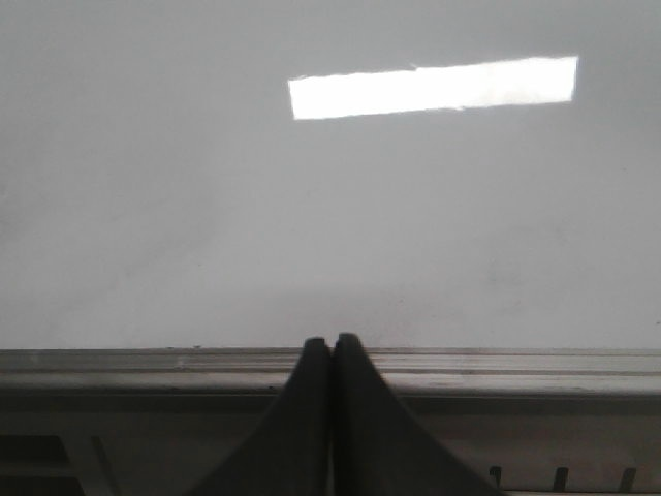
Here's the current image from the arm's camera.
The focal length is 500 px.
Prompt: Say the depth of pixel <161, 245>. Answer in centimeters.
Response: Close to 25.7 cm.

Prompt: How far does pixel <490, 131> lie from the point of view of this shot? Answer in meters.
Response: Roughly 0.250 m.

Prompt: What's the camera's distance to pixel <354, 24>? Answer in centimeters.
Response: It's roughly 26.9 cm from the lens.

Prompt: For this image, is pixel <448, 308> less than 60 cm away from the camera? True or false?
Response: true

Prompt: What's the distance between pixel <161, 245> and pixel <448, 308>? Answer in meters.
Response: Around 0.146 m, point to point.

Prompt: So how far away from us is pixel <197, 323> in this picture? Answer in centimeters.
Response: 24.8 cm.

